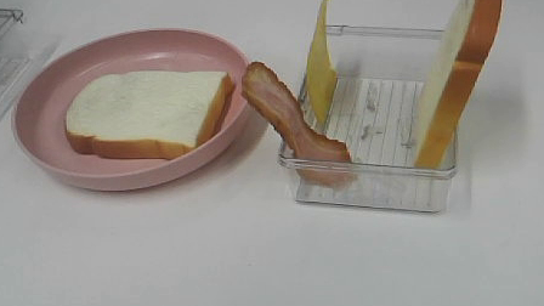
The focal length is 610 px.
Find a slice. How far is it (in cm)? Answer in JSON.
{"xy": [147, 113], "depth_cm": 51.7}
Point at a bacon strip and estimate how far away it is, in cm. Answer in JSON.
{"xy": [265, 92], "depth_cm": 43.8}
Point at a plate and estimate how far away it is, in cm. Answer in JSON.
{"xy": [179, 50], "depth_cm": 59.9}
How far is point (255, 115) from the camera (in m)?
0.554
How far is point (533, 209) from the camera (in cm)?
47.1
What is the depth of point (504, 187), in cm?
48.7
